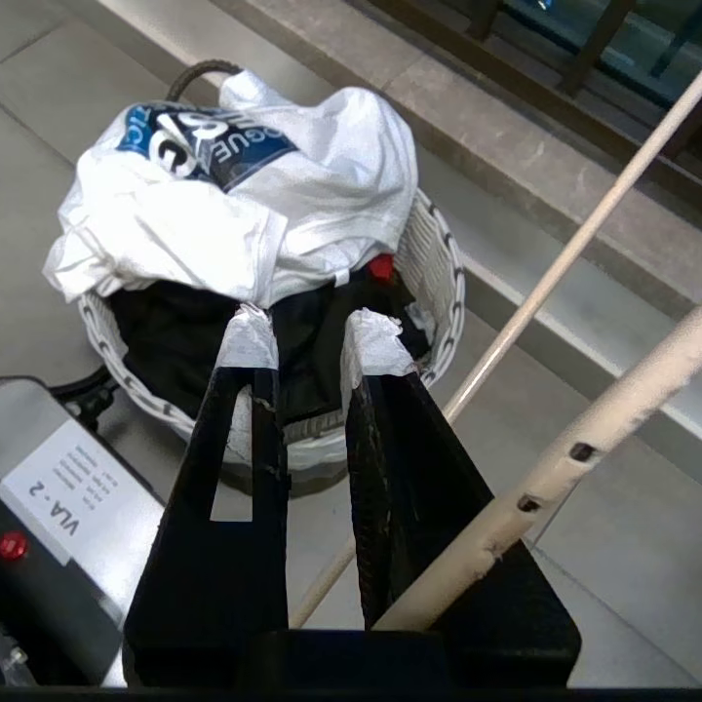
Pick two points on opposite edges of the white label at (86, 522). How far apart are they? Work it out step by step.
Real size ≈ 9.7 cm
Edge pixels: (54, 555), (132, 477)
Size in pixels = √((132 − 54)² + (555 − 477)²) = 110 px
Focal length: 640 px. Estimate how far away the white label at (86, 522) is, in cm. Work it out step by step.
Depth = focal length × real size ÷ size in pixels = 640 × 9.7 ÷ 110 = 56.4 cm
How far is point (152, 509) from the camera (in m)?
0.594
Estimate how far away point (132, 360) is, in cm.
57.2
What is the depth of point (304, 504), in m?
0.842
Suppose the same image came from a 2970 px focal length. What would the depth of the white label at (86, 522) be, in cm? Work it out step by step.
Depth = focal length × real size ÷ size in pixels = 2970 × 9.7 ÷ 110 = 261.9 cm
